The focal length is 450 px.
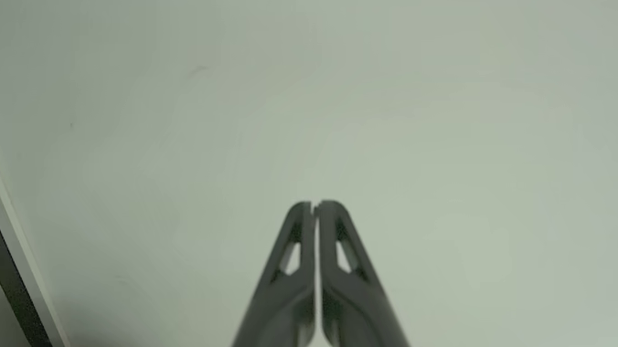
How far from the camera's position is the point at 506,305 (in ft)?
2.421

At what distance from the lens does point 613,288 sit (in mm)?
716

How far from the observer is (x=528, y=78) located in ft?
1.813

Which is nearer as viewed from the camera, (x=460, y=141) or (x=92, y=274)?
(x=460, y=141)

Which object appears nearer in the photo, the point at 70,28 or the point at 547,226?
the point at 70,28

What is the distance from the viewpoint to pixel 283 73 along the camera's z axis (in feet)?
1.795

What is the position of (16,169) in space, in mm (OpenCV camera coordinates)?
(-412, -6, 617)

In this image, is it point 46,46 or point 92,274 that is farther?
point 92,274

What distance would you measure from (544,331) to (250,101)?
0.638 metres

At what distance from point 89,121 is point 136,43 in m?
0.131

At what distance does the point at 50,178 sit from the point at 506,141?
633 millimetres

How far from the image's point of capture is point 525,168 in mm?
614

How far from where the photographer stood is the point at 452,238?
67.2cm

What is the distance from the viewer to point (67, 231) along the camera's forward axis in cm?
66.9

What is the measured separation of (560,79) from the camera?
0.553 meters

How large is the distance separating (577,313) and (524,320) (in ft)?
0.289

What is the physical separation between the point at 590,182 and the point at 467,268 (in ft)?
0.703

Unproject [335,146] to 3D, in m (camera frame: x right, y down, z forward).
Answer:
(0.036, -0.036, 0.597)

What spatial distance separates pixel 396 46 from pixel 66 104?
1.387 feet

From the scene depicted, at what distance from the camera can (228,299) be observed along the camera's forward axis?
2.409ft

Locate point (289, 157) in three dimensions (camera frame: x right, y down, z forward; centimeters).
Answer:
(-2.7, -2.2, 60.5)
